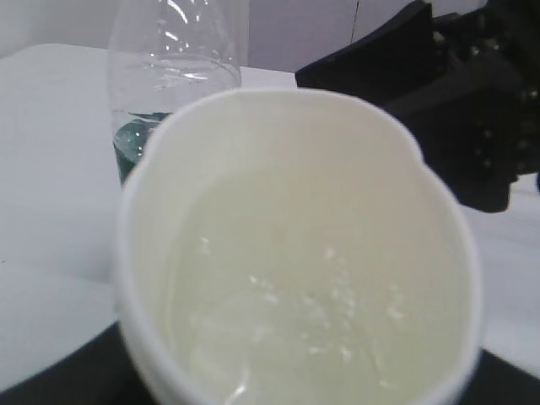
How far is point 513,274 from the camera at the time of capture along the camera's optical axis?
24.6cm

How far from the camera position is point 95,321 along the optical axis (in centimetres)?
20.2

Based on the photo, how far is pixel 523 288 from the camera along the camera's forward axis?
237 mm

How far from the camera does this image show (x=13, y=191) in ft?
0.918

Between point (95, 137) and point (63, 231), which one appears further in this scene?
point (95, 137)

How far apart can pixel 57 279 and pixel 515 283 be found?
0.833 ft

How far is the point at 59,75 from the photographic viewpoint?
1.478 feet

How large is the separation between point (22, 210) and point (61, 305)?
0.090 metres

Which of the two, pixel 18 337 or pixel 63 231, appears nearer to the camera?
pixel 18 337

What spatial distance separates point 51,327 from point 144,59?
0.434 ft

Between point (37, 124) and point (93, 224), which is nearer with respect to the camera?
point (93, 224)

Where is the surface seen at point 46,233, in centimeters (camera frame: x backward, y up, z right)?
(-25.0, -2.7, -13.3)

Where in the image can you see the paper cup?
(295, 254)

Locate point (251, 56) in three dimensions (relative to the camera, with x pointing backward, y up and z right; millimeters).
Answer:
(-1642, 524, -75)

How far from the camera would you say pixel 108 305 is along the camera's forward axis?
8.25 inches

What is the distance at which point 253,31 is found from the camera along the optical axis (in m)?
1.594

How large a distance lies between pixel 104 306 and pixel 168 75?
119mm

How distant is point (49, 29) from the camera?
1.826ft
